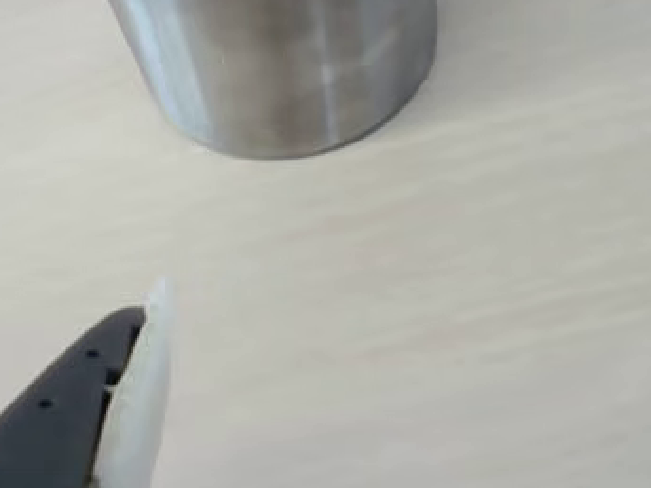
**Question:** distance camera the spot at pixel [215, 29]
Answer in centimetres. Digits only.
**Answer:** 17.5

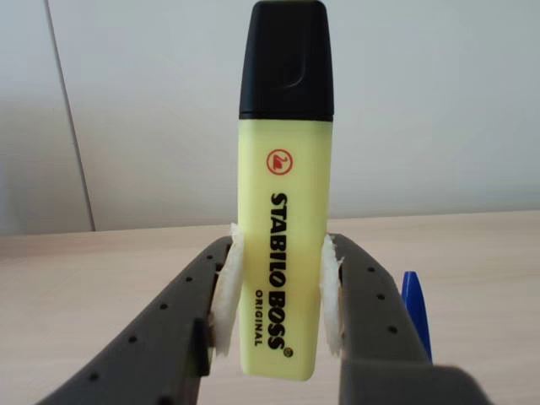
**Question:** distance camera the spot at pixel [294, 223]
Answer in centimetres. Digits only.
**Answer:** 11.4

